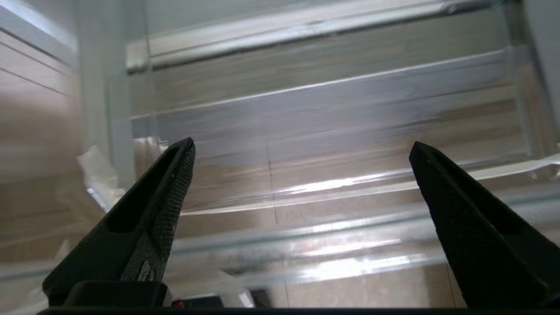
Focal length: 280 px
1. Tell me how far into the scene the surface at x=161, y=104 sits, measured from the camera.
37.4cm
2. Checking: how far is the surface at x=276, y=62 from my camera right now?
36.5cm
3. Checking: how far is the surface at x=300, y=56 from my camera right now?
36.2cm
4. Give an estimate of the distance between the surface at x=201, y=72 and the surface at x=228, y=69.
3.7cm
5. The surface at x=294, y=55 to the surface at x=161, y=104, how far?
18.5cm
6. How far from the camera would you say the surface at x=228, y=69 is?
36.9cm
